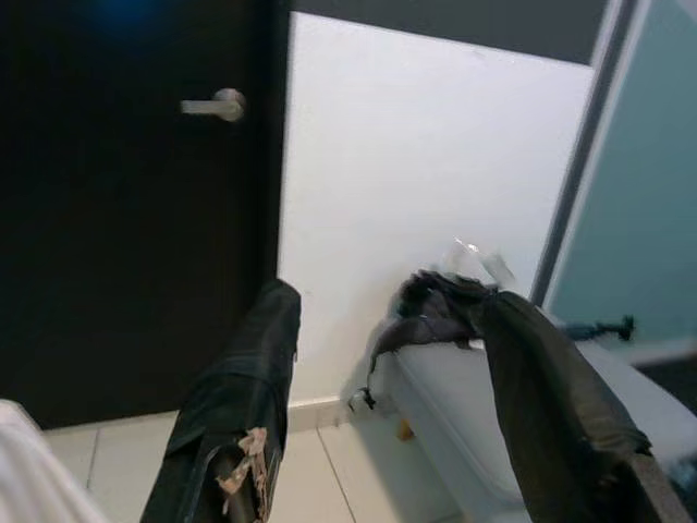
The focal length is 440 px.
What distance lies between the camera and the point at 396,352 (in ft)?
3.312

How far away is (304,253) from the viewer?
0.987 m

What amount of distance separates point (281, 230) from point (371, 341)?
0.392m

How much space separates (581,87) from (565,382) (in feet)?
3.978

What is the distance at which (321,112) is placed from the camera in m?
0.885

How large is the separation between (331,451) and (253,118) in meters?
0.830

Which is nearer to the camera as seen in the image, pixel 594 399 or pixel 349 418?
pixel 594 399

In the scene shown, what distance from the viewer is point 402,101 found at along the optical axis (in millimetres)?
924

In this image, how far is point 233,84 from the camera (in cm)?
87.7

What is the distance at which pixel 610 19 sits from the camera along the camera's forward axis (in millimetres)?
1030

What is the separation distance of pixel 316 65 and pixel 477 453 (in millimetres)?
769

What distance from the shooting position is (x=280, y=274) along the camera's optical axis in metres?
0.994

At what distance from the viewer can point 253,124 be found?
91.5 cm

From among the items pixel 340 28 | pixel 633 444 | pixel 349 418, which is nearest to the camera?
pixel 633 444

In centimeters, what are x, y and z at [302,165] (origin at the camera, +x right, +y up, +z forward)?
(-9.8, 19.0, 91.3)

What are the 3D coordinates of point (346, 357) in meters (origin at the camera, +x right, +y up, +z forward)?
(-0.007, -0.259, 1.138)

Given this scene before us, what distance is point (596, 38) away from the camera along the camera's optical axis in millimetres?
1034

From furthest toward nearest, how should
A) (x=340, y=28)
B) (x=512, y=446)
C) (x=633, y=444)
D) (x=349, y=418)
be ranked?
(x=349, y=418) > (x=340, y=28) > (x=512, y=446) > (x=633, y=444)

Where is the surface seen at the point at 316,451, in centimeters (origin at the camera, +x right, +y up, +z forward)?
(-8.5, -49.5, 112.3)

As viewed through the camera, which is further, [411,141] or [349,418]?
[349,418]

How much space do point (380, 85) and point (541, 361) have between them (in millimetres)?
902

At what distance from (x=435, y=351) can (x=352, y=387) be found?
0.313m

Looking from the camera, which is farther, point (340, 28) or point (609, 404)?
point (340, 28)
